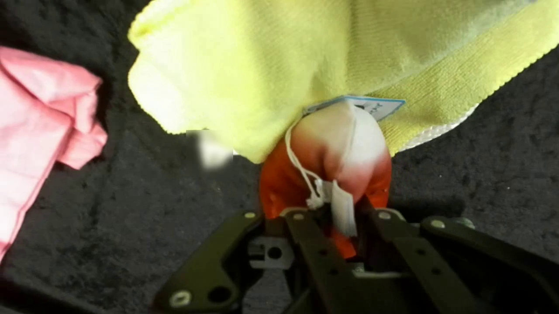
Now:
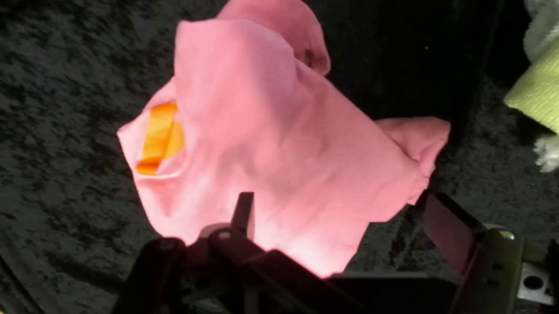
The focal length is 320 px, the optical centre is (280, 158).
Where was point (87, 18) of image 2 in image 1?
out of view
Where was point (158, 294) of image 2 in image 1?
on the gripper
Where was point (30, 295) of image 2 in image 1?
out of view
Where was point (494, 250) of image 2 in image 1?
on the gripper
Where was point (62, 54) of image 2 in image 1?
out of view
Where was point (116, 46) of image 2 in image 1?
out of view
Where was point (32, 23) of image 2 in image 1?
out of view
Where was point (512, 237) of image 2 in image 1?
on the gripper
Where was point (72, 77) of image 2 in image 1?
out of view
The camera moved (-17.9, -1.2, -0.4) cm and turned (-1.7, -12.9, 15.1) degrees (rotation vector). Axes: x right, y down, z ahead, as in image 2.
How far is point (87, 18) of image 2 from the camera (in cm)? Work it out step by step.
Match in image 1: out of view, so can't triangulate
Depth ≈ 20.7 cm
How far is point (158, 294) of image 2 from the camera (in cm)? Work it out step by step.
Match in image 1: it moves with the camera, so can't triangulate
Depth ≈ 8.5 cm
